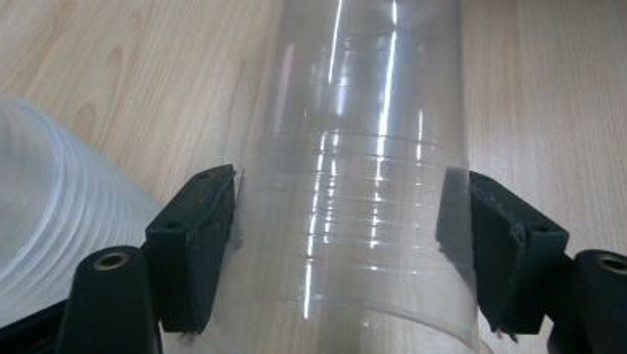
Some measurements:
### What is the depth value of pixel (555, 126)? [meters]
0.198 meters.

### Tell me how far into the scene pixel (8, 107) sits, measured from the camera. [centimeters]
9.4 centimeters.

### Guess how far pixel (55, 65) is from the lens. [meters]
0.241 meters.

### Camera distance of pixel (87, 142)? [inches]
8.3 inches.

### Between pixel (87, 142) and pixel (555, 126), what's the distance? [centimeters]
27.6 centimeters.

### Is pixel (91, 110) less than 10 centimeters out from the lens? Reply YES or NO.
NO.

